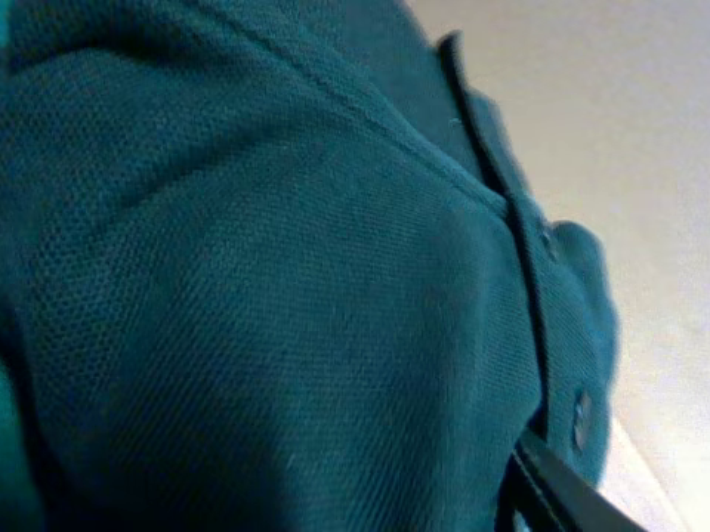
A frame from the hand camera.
Q: does the camera sit more than 0.7 m from the point at (539, 90)
Reply YES or NO.
A: NO
Q: If I drew a straight line from the point at (493, 71) to the point at (627, 485), how long would it be?
A: 0.524 m
Q: Which is the more distant of the point at (493, 71) and the point at (627, 485)?
A: The point at (627, 485)
Q: Of the two, the point at (231, 448) and the point at (589, 181), which one is farther back?
A: The point at (589, 181)
